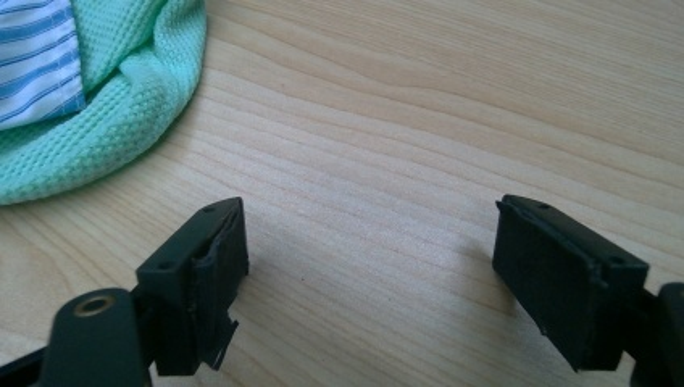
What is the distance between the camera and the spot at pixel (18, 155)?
116 mm
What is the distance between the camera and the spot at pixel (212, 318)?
66 mm
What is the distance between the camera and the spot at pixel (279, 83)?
141 mm
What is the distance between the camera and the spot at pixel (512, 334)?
94 mm
